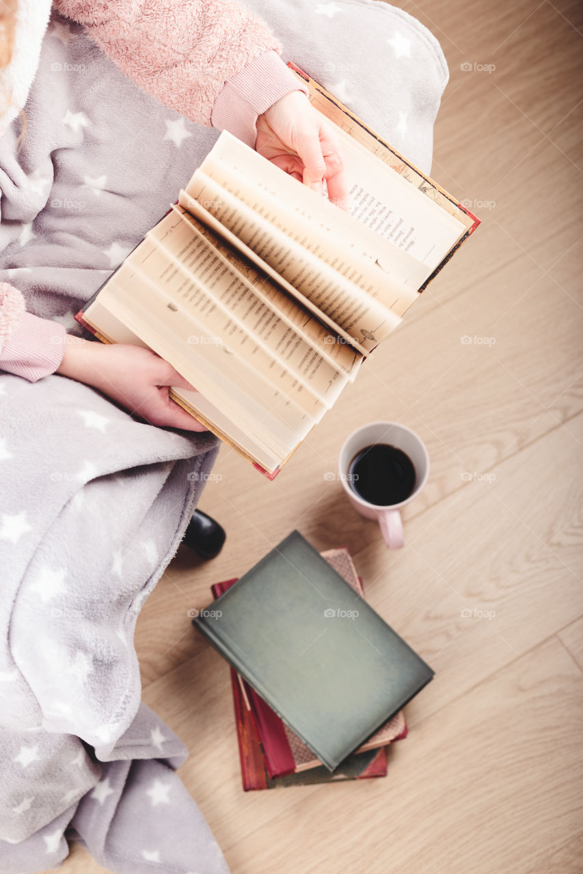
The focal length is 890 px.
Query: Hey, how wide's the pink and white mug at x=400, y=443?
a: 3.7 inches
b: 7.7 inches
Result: a
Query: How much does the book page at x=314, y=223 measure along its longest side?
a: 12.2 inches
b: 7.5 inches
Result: b
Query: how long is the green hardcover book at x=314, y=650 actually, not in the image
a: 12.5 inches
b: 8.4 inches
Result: b
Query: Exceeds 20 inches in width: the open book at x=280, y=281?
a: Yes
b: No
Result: b
